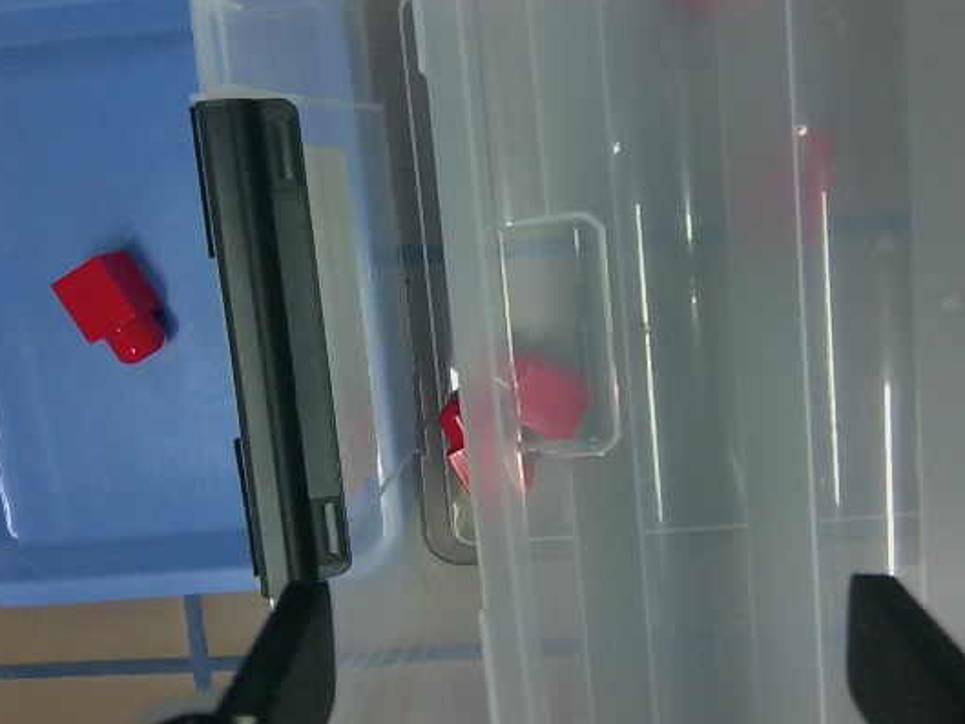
Guess how far the red block at pixel <106, 296> is from the lens.
A: 38.0 inches B: 17.4 inches
B: 17.4 inches
how far left or right do the fingers have to go to be in line with the red block at pixel <106, 296>
A: 9.1 inches left B: 9.1 inches right
A: 9.1 inches left
What up/down adjustment of the end effector, in its own frame, centers it on the red block at pixel <106, 296>?
A: 0.9 inches down B: 0.9 inches up
B: 0.9 inches up
